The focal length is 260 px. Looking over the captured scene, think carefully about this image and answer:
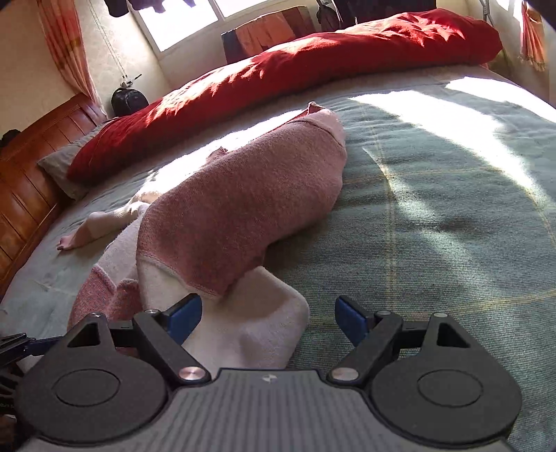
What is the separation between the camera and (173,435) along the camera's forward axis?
0.04 metres

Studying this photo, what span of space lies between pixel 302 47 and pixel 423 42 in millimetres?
345

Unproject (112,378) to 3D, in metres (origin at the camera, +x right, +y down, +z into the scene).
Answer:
(-0.039, 0.035, 0.049)

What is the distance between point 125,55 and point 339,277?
2.66 metres

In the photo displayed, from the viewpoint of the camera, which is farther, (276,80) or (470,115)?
(276,80)

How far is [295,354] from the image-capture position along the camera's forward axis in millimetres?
147

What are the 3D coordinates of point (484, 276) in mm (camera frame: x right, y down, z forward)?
(151, 26, 134)

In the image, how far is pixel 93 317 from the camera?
79 mm

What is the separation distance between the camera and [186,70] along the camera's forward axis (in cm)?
212.0

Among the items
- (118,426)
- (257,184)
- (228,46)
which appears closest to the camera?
(118,426)

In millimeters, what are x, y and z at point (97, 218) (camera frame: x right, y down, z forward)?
(-351, -43, 445)

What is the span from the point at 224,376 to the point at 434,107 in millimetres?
464

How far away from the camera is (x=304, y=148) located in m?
0.22

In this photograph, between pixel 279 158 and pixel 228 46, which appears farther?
pixel 228 46

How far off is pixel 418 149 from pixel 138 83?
2482 mm

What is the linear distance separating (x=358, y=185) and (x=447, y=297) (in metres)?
0.15

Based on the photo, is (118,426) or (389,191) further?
(389,191)

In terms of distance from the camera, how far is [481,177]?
190mm

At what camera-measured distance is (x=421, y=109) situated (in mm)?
331

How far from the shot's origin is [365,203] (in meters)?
0.23

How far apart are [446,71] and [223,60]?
2190 millimetres

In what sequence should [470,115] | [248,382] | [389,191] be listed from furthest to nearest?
[470,115] → [389,191] → [248,382]

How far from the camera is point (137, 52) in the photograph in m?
1.80
